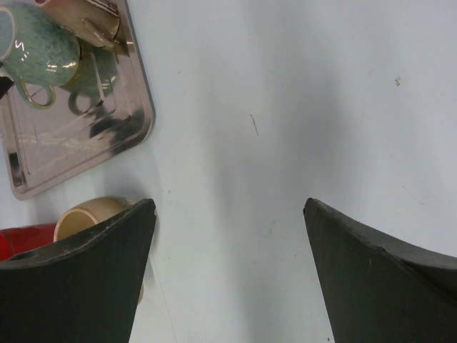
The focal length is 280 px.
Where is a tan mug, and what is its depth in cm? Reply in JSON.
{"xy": [97, 210], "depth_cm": 30.7}
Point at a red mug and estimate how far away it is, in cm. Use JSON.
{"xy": [16, 239], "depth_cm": 38.4}
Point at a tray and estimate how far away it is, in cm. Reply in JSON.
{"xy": [51, 144], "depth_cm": 47.0}
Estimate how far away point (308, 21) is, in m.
0.281
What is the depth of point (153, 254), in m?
0.372
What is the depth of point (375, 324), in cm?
7.8
